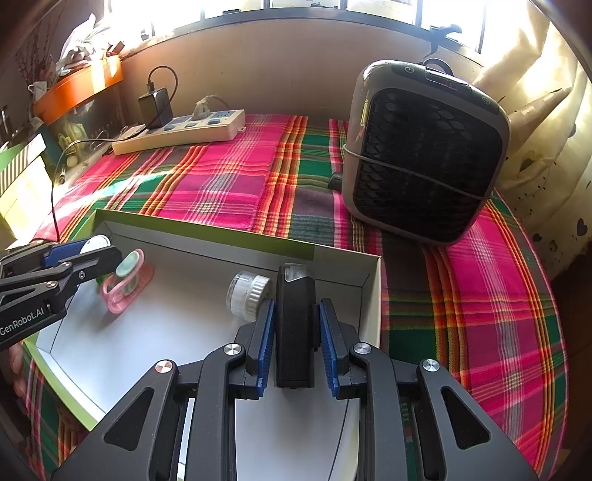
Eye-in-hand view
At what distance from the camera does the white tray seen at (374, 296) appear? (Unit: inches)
The depth is 4.4in.
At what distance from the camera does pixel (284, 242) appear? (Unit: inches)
The depth is 5.1in.
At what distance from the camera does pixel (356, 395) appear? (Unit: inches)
The depth is 2.5in.
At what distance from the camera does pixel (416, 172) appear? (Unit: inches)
The depth is 5.0in.
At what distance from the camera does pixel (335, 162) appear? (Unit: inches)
The depth is 10.0in.
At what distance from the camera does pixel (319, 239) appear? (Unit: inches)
The depth is 7.0in.
